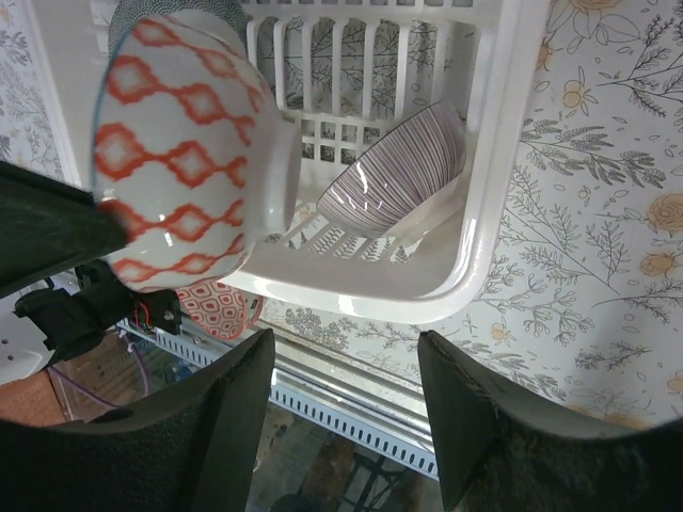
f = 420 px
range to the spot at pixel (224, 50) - 6 inches
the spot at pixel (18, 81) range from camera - 21 inches
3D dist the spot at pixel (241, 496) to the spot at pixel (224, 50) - 6 inches
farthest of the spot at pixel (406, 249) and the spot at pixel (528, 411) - The spot at pixel (406, 249)
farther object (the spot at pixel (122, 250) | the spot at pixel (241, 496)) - The spot at pixel (122, 250)
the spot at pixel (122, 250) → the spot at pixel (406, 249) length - 7 inches
